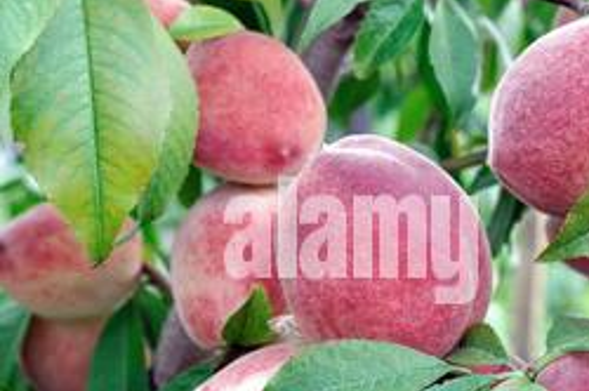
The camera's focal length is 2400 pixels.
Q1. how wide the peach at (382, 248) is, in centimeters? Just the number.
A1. 6.9

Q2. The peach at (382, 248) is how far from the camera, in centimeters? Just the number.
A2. 77.2

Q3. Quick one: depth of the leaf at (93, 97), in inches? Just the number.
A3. 30.0

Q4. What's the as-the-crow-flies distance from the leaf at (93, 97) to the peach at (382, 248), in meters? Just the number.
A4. 0.104

